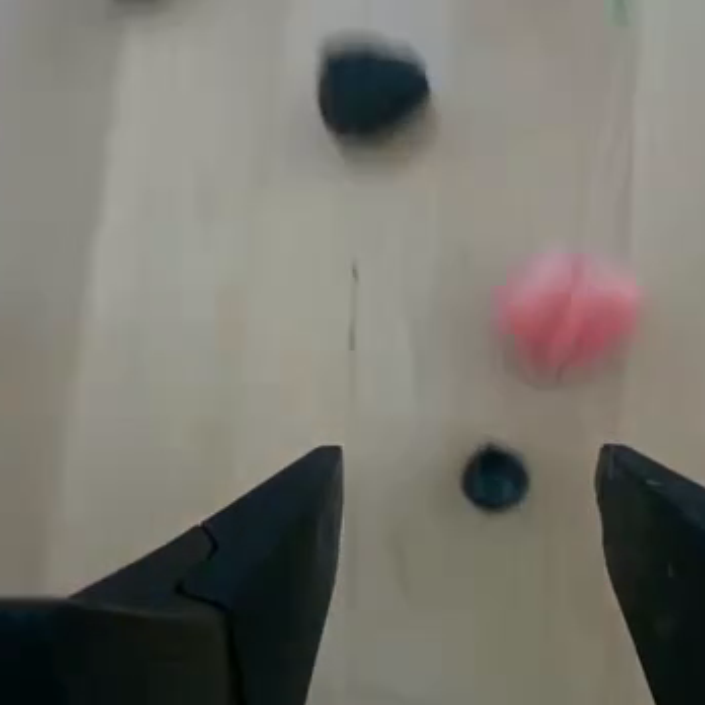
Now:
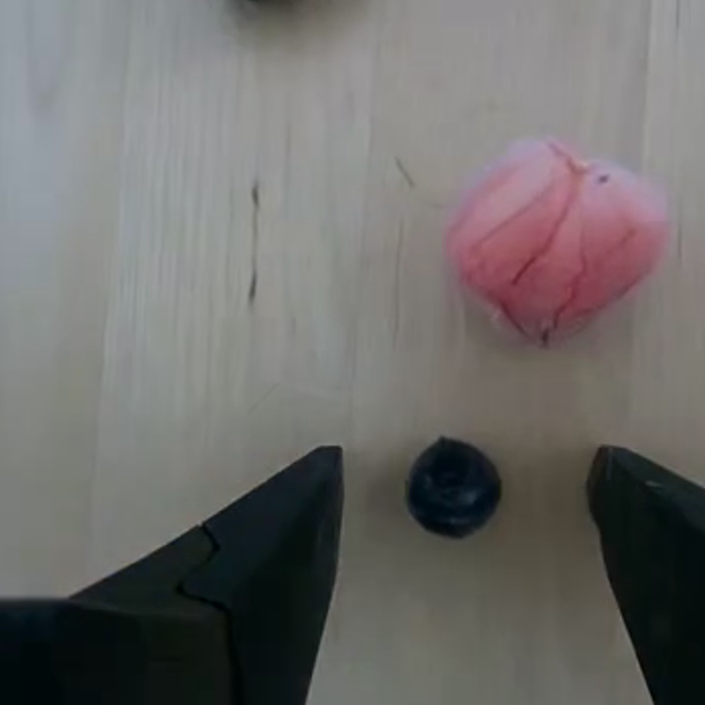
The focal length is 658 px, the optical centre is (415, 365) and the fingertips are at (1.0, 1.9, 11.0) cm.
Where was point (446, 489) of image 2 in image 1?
[489, 477]
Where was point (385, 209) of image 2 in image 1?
[448, 286]
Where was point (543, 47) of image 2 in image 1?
[556, 181]
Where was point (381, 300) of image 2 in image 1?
[445, 348]
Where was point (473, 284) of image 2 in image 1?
[512, 338]
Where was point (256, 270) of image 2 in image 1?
[355, 325]
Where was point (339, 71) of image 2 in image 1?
[415, 190]
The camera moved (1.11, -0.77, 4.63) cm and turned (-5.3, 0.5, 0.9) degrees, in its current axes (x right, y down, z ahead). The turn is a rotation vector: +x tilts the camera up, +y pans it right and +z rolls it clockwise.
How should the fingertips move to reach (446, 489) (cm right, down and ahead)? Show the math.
Match in image 1: (489, 477)
Lens distortion: small
Without the rotation = (489, 477) rotated by (5.3, -0.5, -0.9) degrees = (484, 414)
Shift in y = 414 - 489 = -75 px
Pixels from centre = 414 - 365 = 49 px
Depth = (focal length * move down - pixels from centre * move ahead) / shift = (658 * (-0.77) - 49 * 4.63) / (-75) = (-506.66 - 226.87) / (-75) = -733.53 / (-75) = 9.8 cm
Right of the camera = (x - centre x) * depth / focal length = (446 - 415) * 9.8 / 658 = 0.5 cm
Down from the camera = (y - centre y) * depth / focal length = (489 - 365) * 9.8 / 658 = 1.8 cm
From the fingertips = (right, down, depth) - fingertips = (0.5, 1.8, 9.8) - (1.0, 1.9, 11.0) = (-0.5, -0.1, -1.2) cm
Between the fingers? yes
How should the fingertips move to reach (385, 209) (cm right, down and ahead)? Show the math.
Match in image 1: (448, 286)
Lens distortion: small
Without the rotation = (448, 286) rotated by (5.3, -0.5, -0.9) degrees = (441, 223)
Shift in x = 441 - 385 = 56 px
Pixels from centre = 441 - 415 = 26 px
Depth = (focal length * move right - pixels from centre * move ahead) / shift = (658 * 1.11 - 26 * 4.63) / 56 = (730.38 - 120.38) / 56 = 610 / 56 = 10.9 cm
Right of the camera = (x - centre x) * depth / focal length = (385 - 415) * 10.9 / 658 = -0.5 cm
Down from the camera = (y - centre y) * depth / focal length = (209 - 365) * 10.9 / 658 = -2.6 cm
From the fingertips = (right, down, depth) - fingertips = (-0.5, -2.6, 10.9) - (1.0, 1.9, 11.0) = (-1.5, -4.5, -0.1) cm
Between the fingers? no
